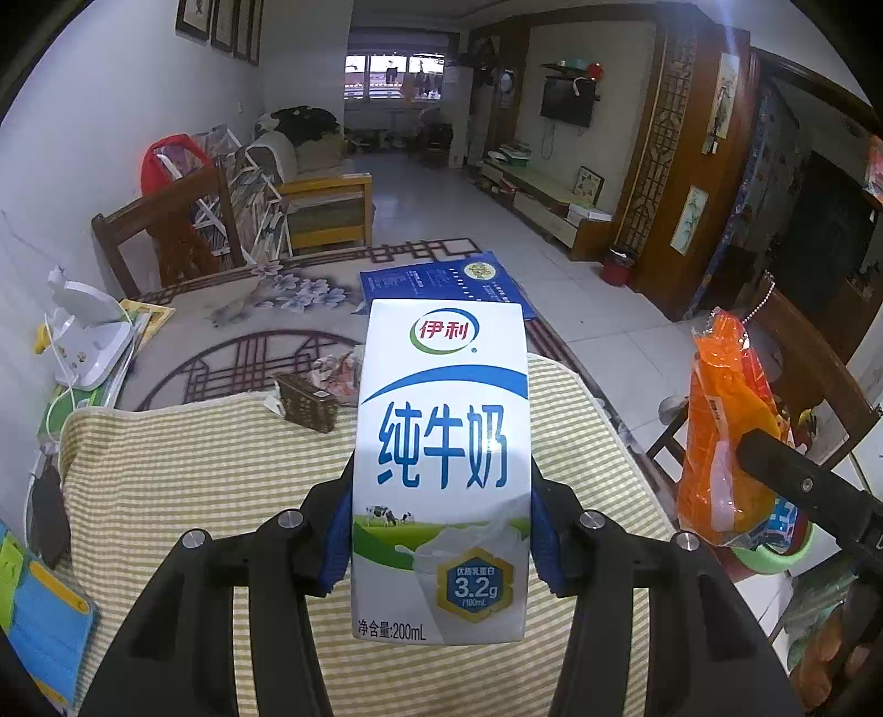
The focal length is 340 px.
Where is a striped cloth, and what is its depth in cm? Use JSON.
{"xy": [219, 466], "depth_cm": 30.4}
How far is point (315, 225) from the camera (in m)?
1.85
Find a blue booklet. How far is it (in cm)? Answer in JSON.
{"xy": [476, 277], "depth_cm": 58.6}
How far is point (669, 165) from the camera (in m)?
1.61
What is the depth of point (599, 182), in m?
2.34
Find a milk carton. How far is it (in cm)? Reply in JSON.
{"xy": [442, 434], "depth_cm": 9.4}
